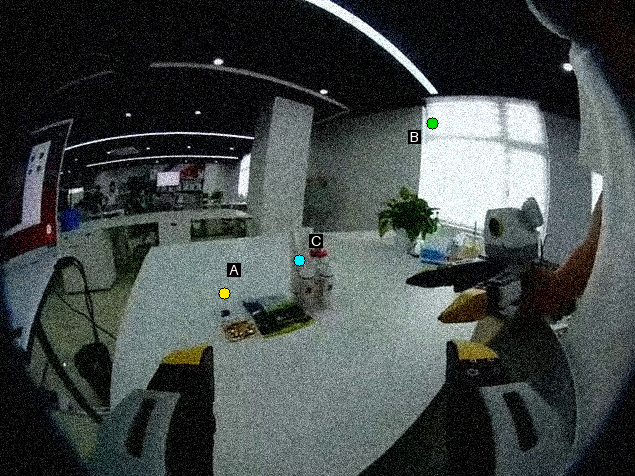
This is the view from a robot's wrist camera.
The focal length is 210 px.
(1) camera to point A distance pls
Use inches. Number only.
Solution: 19.2
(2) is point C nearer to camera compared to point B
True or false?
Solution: true
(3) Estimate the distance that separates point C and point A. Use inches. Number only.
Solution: 8.8
